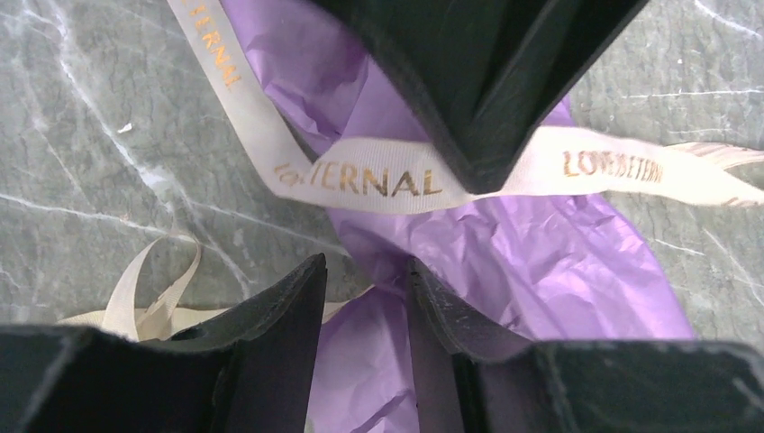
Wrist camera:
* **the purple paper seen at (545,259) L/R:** right
